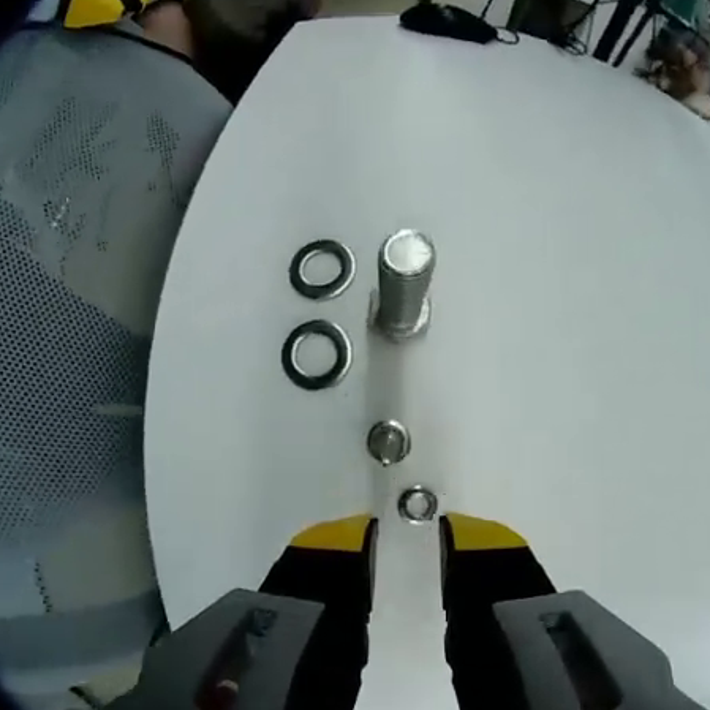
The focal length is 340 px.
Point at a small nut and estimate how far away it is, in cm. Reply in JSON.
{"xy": [418, 503], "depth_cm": 15.8}
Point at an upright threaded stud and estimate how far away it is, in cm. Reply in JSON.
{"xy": [404, 283], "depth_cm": 11.0}
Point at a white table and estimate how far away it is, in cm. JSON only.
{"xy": [623, 274], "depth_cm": 18.2}
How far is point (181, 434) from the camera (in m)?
0.162
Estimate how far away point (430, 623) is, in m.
0.146
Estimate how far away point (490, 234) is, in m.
0.183
